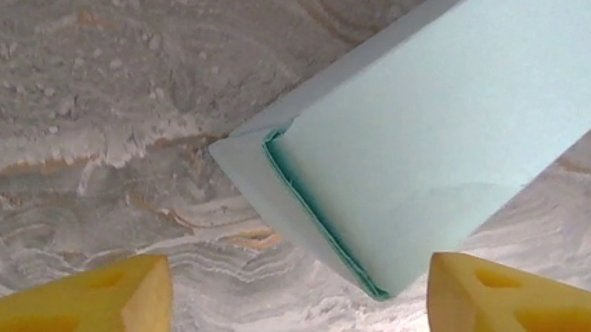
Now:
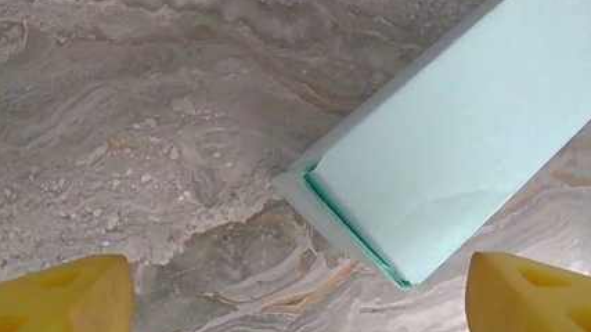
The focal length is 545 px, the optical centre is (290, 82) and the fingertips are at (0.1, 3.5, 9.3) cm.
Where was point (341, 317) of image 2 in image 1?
[307, 262]
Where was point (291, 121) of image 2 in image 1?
[293, 36]
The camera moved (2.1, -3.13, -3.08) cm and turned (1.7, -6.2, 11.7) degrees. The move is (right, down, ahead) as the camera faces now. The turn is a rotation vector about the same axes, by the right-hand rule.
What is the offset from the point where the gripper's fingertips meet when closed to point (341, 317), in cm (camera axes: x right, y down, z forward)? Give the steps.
In image 1: (307, 262)
Lens distortion: small
Corrected for the turn = (307, 262) rotated by (-1.7, 6.2, -11.7) degrees = (405, 269)
Shift in x = 405 - 341 = 64 px
Pixels from centre = 405 - 290 = 115 px
Depth = (focal length * move right - pixels from centre * move ahead) / shift = (545 * 2.1 - 115 * (-3.08)) / 64 = (1144.5 - (-354.2)) / 64 = 1498.7 / 64 = 23.4 cm
Right of the camera = (x - centre x) * depth / focal length = (341 - 290) * 23.4 / 545 = 2.2 cm
Down from the camera = (y - centre y) * depth / focal length = (317 - 82) * 23.4 / 545 = 10.1 cm
Offset = (right, down, depth) - fingertips = (2.2, 10.1, 23.4) - (0.1, 3.5, 9.3) = (2.1, 6.6, 14.1) cm
Is that point where the fingertips would close? no
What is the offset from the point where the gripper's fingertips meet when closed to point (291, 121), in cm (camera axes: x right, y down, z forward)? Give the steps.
In image 1: (293, 36)
Lens distortion: small
Corrected for the turn = (293, 36) rotated by (-1.7, 6.2, -11.7) degrees = (344, 46)
Shift in y = 46 - 121 = -75 px
Pixels from centre = 46 - 82 = -36 px
Depth = (focal length * move down - pixels from centre * move ahead) / shift = (545 * (-3.13) - (-36) * (-3.08)) / (-75) = (-1705.85 - 110.88) / (-75) = -1816.73 / (-75) = 24.2 cm
Right of the camera = (x - centre x) * depth / focal length = (291 - 290) * 24.2 / 545 = 0.0 cm
Down from the camera = (y - centre y) * depth / focal length = (121 - 82) * 24.2 / 545 = 1.7 cm
Offset = (right, down, depth) - fingertips = (0.0, 1.7, 24.2) - (0.1, 3.5, 9.3) = (-0.1, -1.8, 14.9) cm
Is that point where the fingertips would close? no
